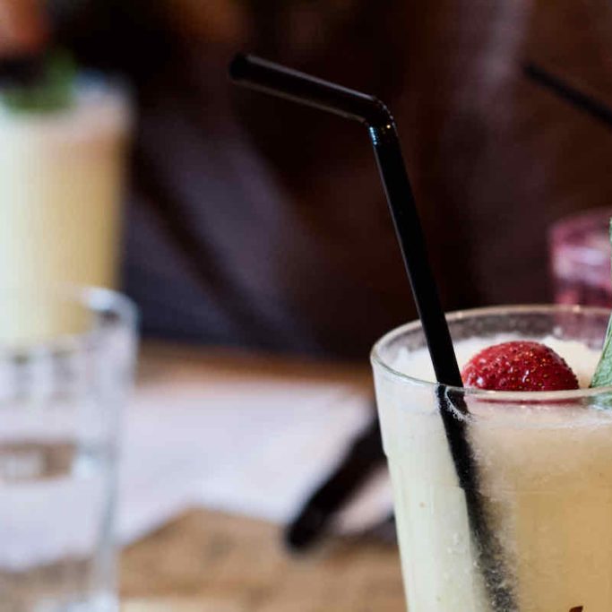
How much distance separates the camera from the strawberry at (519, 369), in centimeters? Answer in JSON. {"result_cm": 43.2}
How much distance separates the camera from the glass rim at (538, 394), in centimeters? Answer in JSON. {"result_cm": 41.2}
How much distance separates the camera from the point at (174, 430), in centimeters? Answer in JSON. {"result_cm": 78.5}
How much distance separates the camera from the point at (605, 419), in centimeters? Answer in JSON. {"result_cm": 42.3}
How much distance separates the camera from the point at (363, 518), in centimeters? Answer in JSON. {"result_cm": 67.4}
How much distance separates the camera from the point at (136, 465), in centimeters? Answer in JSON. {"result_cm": 74.3}
